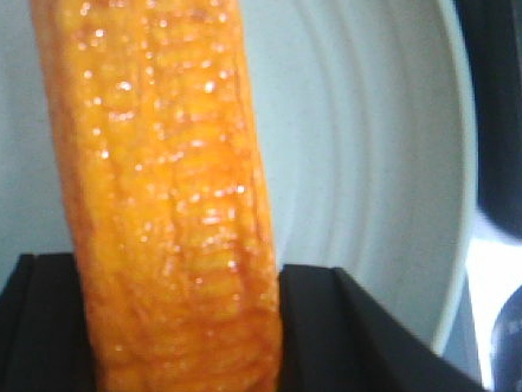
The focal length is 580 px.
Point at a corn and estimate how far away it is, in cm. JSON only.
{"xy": [134, 10], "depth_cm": 8.9}
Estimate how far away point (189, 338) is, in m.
0.089
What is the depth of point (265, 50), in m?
0.140
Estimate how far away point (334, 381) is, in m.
0.084
